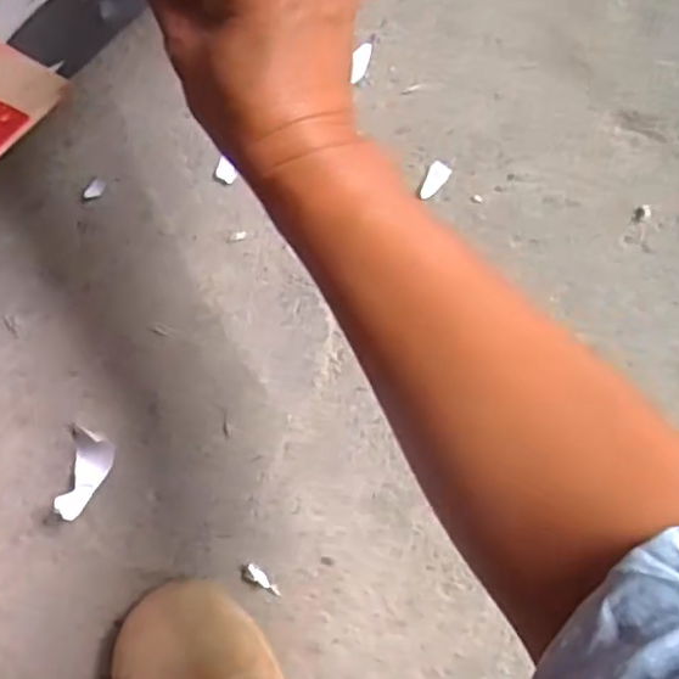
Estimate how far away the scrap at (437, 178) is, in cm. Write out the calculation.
Edges: (444, 163), (422, 200)
Real size: about 2.5 cm
Apparent size = sqrt((444 - 422)^2 + (200 - 163)^2) = 43 px
Focal length: about 770 px
Distance = focal length * real size / apparent size = 770 * 2.5 / 43 = 44.8 cm
